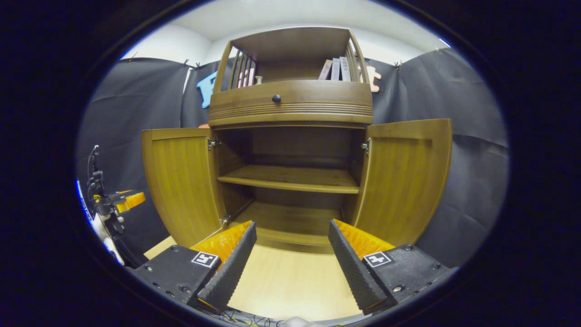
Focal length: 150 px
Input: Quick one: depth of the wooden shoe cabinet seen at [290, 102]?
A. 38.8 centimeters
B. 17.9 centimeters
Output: A. 38.8 centimeters
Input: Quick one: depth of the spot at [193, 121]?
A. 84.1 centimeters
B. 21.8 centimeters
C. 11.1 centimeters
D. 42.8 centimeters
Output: A. 84.1 centimeters
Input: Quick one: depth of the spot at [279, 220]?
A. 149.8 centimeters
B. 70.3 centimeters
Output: B. 70.3 centimeters
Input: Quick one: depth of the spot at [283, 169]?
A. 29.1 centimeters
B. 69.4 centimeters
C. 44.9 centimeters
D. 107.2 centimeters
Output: B. 69.4 centimeters
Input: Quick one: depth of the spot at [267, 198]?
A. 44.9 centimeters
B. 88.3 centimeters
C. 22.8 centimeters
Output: B. 88.3 centimeters
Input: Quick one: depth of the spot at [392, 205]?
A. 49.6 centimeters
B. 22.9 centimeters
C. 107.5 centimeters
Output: B. 22.9 centimeters
